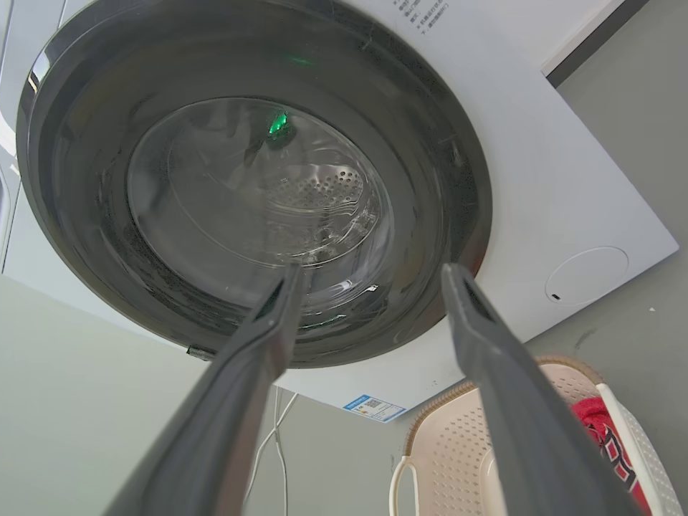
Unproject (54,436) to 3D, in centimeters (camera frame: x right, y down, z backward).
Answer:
(-92.2, 57.0, -114.4)

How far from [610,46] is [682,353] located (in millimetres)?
741

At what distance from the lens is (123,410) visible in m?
1.197

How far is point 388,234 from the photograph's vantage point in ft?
1.397

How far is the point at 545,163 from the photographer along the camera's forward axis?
1.187ft

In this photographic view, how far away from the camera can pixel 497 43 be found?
290 mm

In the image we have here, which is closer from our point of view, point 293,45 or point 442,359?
point 293,45

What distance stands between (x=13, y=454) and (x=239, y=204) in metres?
1.288

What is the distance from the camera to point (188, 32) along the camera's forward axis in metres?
0.270

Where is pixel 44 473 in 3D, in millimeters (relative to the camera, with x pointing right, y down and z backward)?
(-951, 685, -1132)

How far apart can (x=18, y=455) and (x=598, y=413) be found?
61.30 inches

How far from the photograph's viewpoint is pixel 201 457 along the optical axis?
0.205 ft

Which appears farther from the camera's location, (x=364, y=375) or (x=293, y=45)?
(x=364, y=375)

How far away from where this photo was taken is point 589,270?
46.6cm

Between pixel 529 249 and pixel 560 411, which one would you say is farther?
pixel 529 249

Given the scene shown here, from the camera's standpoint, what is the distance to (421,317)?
46.7cm

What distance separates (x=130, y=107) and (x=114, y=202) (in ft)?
0.402

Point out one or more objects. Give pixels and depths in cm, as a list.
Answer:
- basket (440, 436): 53.7 cm
